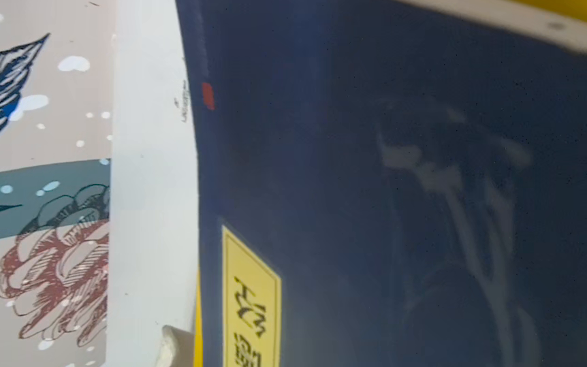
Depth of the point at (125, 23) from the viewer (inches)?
17.4 inches

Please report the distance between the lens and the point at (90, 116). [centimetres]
54.8 centimetres

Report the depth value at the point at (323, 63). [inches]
3.5 inches

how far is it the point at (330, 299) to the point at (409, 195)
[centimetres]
3.9 centimetres

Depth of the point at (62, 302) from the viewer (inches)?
26.7 inches

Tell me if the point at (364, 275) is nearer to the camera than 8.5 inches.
yes

